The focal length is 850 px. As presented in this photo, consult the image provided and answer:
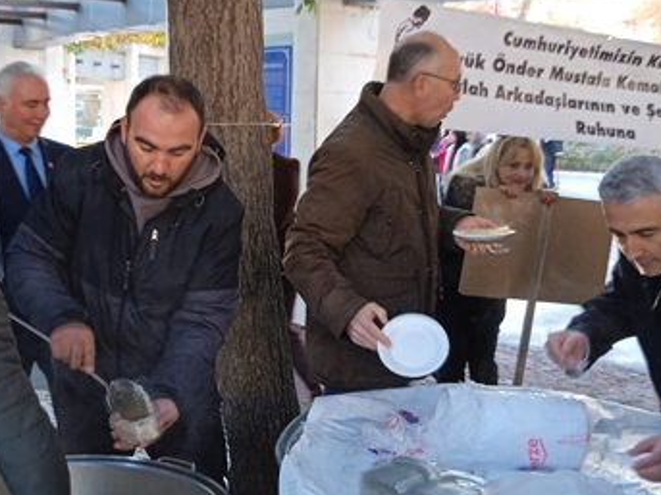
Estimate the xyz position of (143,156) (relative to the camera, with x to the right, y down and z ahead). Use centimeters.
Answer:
(-49, -24, 217)

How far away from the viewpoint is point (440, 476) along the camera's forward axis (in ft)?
5.61

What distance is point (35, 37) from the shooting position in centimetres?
1071

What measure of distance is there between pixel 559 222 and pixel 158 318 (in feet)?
6.26

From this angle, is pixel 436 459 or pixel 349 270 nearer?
pixel 436 459

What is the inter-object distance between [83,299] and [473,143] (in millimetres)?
5936

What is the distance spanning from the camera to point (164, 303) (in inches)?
90.9

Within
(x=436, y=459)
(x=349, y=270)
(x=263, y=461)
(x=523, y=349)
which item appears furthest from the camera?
(x=523, y=349)

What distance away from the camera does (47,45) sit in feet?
35.9

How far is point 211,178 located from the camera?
2.28 metres

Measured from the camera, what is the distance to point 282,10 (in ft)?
21.1

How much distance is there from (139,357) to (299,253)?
55cm

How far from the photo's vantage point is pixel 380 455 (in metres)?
1.92

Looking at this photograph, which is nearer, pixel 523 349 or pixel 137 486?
pixel 137 486

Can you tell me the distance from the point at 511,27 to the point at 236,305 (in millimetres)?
2191

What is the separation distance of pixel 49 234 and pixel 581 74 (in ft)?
9.05

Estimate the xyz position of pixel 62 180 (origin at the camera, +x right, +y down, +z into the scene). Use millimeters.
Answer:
(-752, -189, 2313)

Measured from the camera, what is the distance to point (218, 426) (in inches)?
99.9

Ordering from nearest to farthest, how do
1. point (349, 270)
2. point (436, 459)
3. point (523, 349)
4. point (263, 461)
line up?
point (436, 459) → point (349, 270) → point (263, 461) → point (523, 349)

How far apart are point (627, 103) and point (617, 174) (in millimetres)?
2286

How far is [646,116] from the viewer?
14.0ft

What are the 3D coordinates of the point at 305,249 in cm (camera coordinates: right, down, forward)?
(-8, 1, 251)
